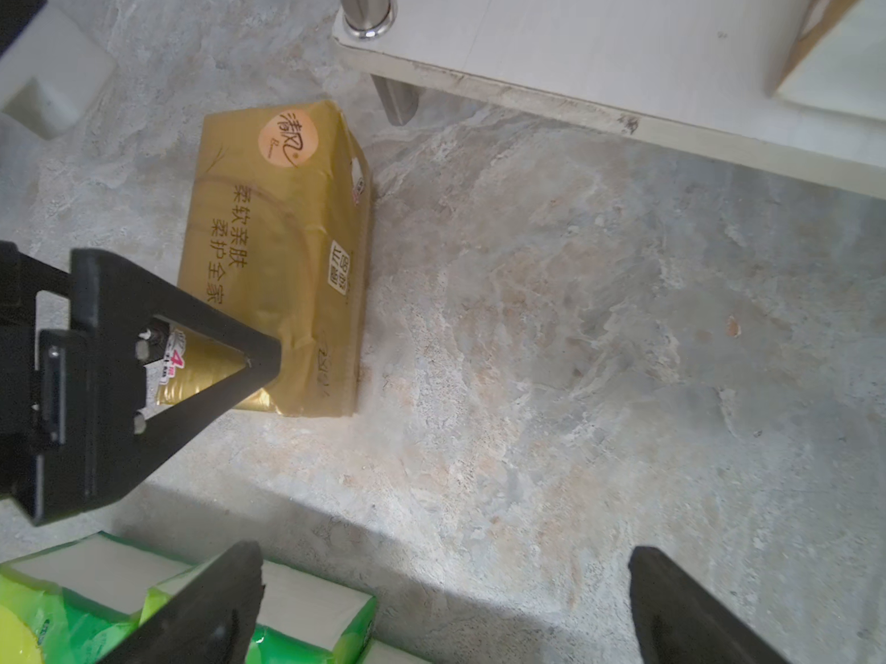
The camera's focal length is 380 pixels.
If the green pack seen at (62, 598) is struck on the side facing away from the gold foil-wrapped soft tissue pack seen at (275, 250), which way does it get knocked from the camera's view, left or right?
right
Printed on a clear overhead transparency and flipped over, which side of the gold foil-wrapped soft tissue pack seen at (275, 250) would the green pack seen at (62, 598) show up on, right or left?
right
